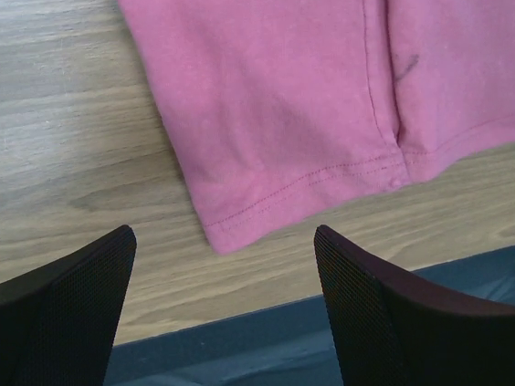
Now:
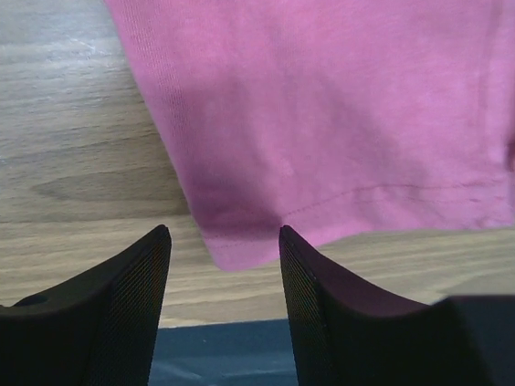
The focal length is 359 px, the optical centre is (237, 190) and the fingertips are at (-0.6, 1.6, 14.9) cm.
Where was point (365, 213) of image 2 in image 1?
[317, 192]
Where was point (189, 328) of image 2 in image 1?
[189, 331]
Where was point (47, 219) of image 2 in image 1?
[78, 230]
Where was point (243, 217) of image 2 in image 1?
[233, 206]
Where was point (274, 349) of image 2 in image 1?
[264, 343]
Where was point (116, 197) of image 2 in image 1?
[135, 204]
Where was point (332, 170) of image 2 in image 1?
[290, 161]
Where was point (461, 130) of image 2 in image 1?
[365, 124]
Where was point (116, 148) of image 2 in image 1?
[137, 163]
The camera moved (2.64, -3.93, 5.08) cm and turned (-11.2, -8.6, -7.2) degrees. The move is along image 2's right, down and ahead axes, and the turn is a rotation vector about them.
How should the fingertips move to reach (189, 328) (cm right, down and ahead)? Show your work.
In image 1: (189, 331)
Lens distortion: small
Corrected for the turn = (189, 331) rotated by (11.2, 8.6, 7.2) degrees = (232, 251)
Shift in y = 251 - 328 = -77 px
Pixels from centre = 251 - 190 = 61 px
Depth = (focal length * move down - pixels from centre * move ahead) / shift = (359 * (-3.93) - 61 * 5.08) / (-77) = (-1410.87 - 309.88) / (-77) = -1720.75 / (-77) = 22.3 cm
Right of the camera = (x - centre x) * depth / focal length = (189 - 237) * 22.3 / 359 = -3.0 cm
Down from the camera = (y - centre y) * depth / focal length = (328 - 190) * 22.3 / 359 = 8.6 cm
From the fingertips = (right, down, depth) - fingertips = (-3.0, 8.6, 22.3) - (-0.6, 1.6, 14.9) = (-2.4, 7.0, 7.4) cm
If I closed now, would that point be between the fingertips? no
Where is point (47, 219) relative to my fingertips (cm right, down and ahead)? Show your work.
In image 1: (78, 230)
Lens distortion: small
Corrected for the turn = (78, 230) rotated by (11.2, 8.6, 7.2) degrees = (139, 143)
Shift in x = 139 - 47 = 92 px
Pixels from centre = 139 - 237 = -98 px
Depth = (focal length * move right - pixels from centre * move ahead) / shift = (359 * 2.64 - (-98) * 5.08) / 92 = (947.76 - (-497.84)) / 92 = 1445.6 / 92 = 15.7 cm
Right of the camera = (x - centre x) * depth / focal length = (47 - 237) * 15.7 / 359 = -8.3 cm
Down from the camera = (y - centre y) * depth / focal length = (219 - 190) * 15.7 / 359 = 1.3 cm
From the fingertips = (right, down, depth) - fingertips = (-8.3, 1.3, 15.7) - (-0.6, 1.6, 14.9) = (-7.7, -0.3, 0.8) cm
If I closed now, would that point be between the fingertips? no
